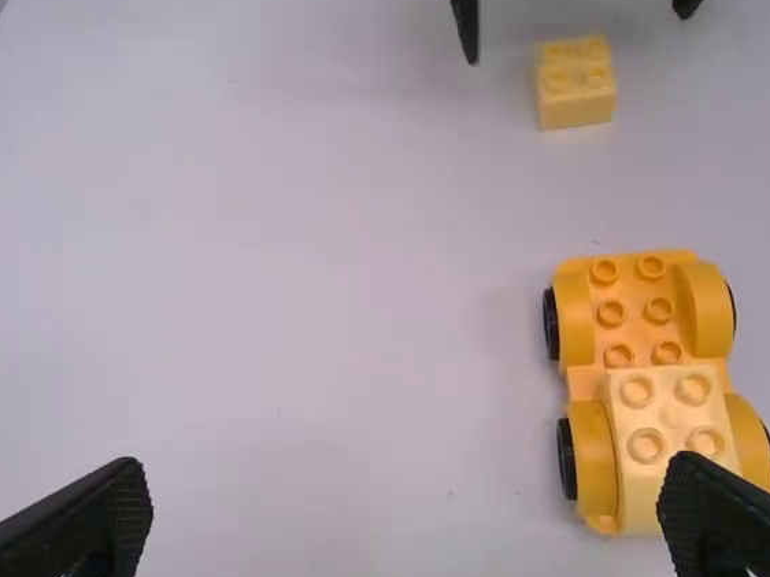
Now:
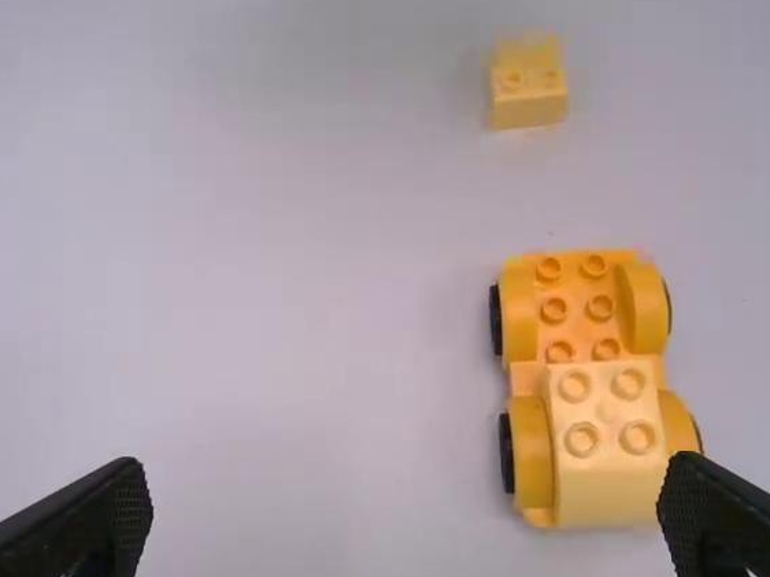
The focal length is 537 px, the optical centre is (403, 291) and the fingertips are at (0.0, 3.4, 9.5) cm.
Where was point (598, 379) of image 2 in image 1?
[661, 384]
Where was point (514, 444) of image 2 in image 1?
[575, 450]
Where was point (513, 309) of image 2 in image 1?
[569, 312]
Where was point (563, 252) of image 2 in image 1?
[619, 255]
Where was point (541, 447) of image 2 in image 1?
[604, 453]
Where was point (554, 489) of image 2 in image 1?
[618, 496]
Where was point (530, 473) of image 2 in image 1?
[593, 479]
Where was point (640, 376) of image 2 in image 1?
[705, 380]
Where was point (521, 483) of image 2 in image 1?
[583, 489]
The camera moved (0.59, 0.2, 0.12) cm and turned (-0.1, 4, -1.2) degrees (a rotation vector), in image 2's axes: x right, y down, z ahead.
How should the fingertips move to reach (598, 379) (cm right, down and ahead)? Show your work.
Match in image 1: (661, 384)
Lens distortion: small, but there's too little parallax to triangulate reliably
Estimated depth ≈ 16.5 cm
Right of the camera = (x - centre x) × depth / focal length = (598 - 403) × 16.5 / 537 = 6.0 cm
Down from the camera = (y - centre y) × depth / focal length = (379 - 291) × 16.5 / 537 = 2.7 cm
Offset = (right, down, depth) - fingertips = (6.0, 2.7, 16.5) - (0.0, 3.4, 9.5) = (6.0, -0.7, 7.0) cm
Would the fingertips close on that exact spot? no
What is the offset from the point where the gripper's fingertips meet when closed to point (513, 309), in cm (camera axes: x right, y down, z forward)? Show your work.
Match in image 1: (569, 312)
Lens distortion: small, but there's too little parallax to triangulate reliably
Estimated depth ≈ 18.5 cm
Right of the camera = (x - centre x) × depth / focal length = (513 - 403) × 18.5 / 537 = 3.8 cm
Down from the camera = (y - centre y) × depth / focal length = (309 - 291) × 18.5 / 537 = 0.6 cm
Offset = (right, down, depth) - fingertips = (3.8, 0.6, 18.5) - (0.0, 3.4, 9.5) = (3.8, -2.8, 9.0) cm
Would the fingertips close on that exact spot? no
